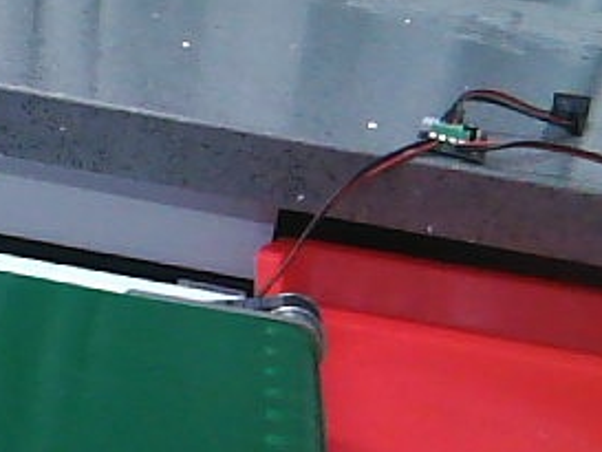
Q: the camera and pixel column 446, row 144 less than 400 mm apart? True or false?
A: False.
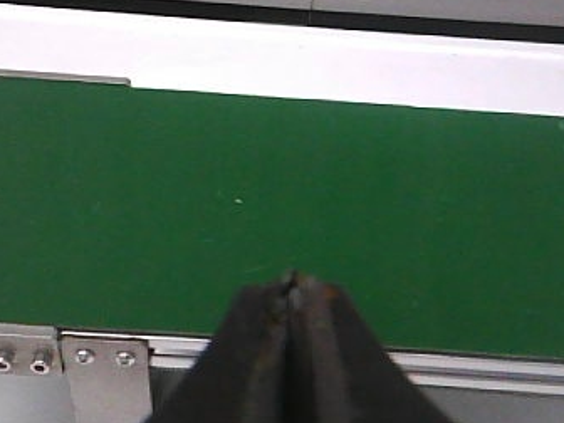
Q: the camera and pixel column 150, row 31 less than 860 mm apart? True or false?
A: True.
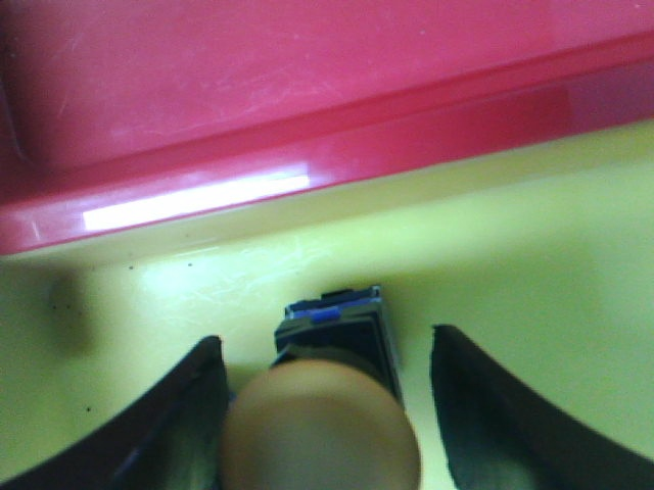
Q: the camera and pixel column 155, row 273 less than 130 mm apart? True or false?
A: False.
